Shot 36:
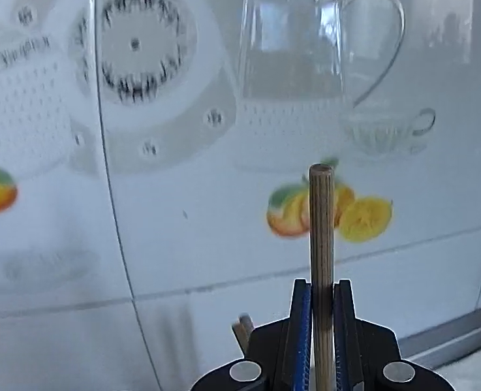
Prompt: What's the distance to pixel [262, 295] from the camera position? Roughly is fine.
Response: about 291 mm

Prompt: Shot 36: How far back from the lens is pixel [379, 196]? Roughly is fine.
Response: about 283 mm

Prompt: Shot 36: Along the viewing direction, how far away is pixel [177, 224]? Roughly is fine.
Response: about 255 mm

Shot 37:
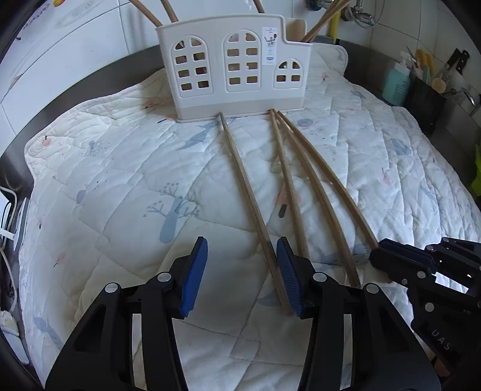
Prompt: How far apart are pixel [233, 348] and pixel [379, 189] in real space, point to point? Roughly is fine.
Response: about 196 mm

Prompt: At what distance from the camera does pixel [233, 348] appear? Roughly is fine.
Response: about 89 mm

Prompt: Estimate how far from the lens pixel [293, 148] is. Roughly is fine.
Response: about 191 mm

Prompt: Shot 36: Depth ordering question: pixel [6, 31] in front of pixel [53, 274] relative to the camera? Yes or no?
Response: yes

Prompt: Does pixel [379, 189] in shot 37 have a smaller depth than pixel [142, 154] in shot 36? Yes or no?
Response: yes

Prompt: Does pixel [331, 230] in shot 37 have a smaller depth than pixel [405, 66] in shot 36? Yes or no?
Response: yes

